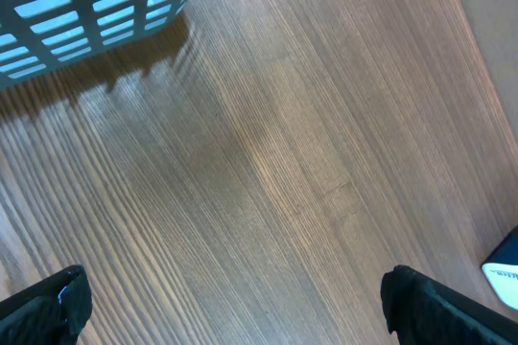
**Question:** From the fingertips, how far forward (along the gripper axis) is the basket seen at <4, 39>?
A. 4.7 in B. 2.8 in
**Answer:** A.

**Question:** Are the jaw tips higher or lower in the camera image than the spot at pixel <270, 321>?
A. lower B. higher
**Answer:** B.

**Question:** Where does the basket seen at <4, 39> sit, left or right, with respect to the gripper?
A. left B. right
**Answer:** A.

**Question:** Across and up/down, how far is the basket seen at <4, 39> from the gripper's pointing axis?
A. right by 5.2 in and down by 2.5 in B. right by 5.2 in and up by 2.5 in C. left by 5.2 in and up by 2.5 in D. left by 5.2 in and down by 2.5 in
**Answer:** C.

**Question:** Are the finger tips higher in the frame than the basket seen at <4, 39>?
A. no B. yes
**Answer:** A.

